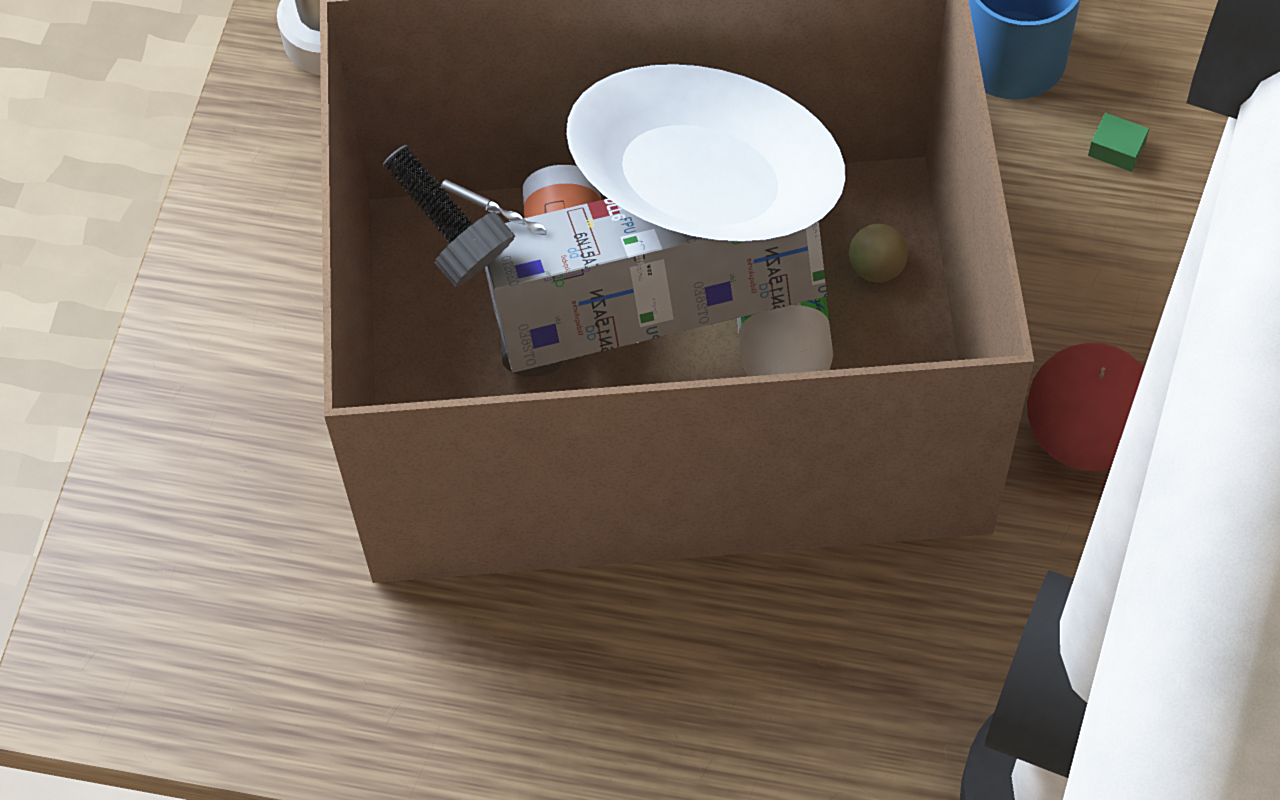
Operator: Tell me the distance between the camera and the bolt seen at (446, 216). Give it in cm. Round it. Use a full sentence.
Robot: Seen from the camera, the bolt seen at (446, 216) lies at a depth of 142cm.
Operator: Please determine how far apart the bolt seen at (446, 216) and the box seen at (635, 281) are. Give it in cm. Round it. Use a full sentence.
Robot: The vector from the bolt seen at (446, 216) to the box seen at (635, 281) has a length of 12cm.
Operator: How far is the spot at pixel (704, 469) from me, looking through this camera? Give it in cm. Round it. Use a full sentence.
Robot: Seen from the camera, the spot at pixel (704, 469) lies at a depth of 141cm.
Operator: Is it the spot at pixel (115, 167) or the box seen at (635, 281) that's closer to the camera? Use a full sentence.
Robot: For the spot at pixel (115, 167) versus the box seen at (635, 281), closer to the camera is the box seen at (635, 281).
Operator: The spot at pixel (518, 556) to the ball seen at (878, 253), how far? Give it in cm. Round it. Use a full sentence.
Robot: Taking depth into account, the spot at pixel (518, 556) and the ball seen at (878, 253) are 32cm apart.
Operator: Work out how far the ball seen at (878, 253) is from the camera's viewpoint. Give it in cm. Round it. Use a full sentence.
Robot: The depth of the ball seen at (878, 253) is 158cm.
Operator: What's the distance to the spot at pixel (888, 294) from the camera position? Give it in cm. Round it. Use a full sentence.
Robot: Looking through the camera, the spot at pixel (888, 294) is about 161cm away.
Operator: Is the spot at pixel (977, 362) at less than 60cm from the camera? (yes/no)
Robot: No.
